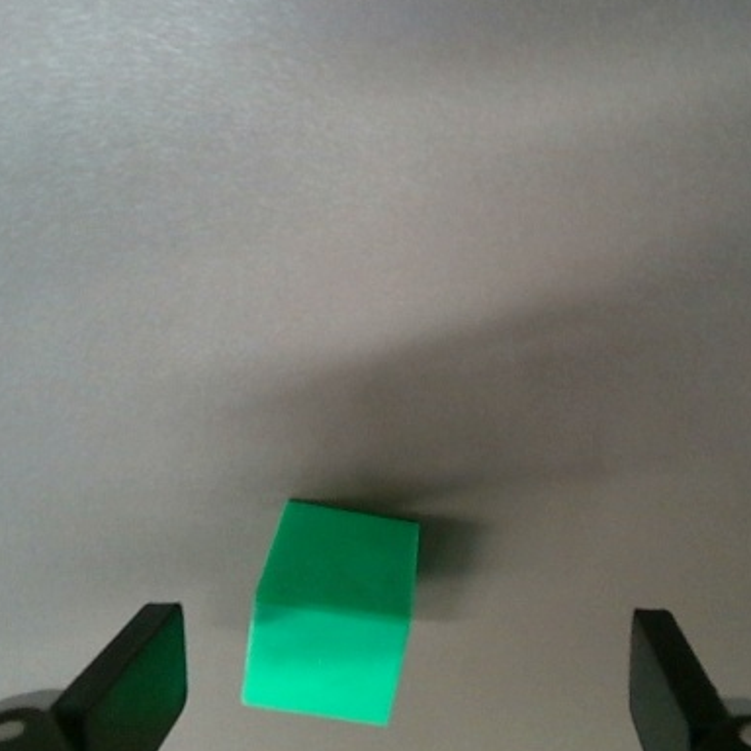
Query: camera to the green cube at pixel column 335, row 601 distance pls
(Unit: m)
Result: The distance from the camera to the green cube at pixel column 335, row 601 is 0.166 m.
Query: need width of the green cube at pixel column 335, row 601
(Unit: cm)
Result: To fit around the green cube at pixel column 335, row 601, the fingers should spread 3.4 cm.
